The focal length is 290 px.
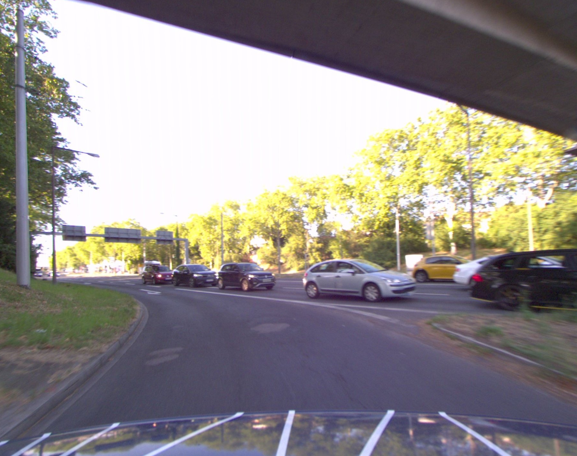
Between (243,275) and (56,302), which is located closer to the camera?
(56,302)

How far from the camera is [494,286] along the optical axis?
696 cm

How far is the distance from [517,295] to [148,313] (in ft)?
35.1

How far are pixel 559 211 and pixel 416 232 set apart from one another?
18.6 metres

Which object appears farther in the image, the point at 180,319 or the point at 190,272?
the point at 190,272

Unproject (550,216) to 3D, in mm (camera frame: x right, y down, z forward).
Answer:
(30047, -1203, 33568)

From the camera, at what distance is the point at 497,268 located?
6.95m

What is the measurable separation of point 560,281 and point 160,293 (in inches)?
695

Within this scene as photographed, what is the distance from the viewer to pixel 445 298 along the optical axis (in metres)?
10.0

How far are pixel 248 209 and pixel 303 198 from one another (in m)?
22.5

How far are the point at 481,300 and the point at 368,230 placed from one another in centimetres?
5112

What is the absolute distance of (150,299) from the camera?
46.0ft

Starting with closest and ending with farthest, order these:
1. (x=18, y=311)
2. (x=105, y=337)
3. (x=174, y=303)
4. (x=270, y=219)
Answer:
(x=105, y=337) < (x=18, y=311) < (x=174, y=303) < (x=270, y=219)

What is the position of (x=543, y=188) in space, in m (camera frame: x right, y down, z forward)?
(31.10, -4.67, 36.07)

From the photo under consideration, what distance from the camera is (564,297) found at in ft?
19.2

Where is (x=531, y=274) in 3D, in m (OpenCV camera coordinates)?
(6.30, 1.20, 7.40)

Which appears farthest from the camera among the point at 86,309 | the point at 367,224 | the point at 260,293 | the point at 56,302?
the point at 367,224

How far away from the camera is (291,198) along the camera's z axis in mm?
60368

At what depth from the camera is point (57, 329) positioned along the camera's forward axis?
247 inches

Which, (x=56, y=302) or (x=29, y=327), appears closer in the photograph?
(x=29, y=327)

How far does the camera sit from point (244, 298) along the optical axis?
43.0 feet

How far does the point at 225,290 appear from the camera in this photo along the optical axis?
17070 millimetres

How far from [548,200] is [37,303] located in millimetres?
52192
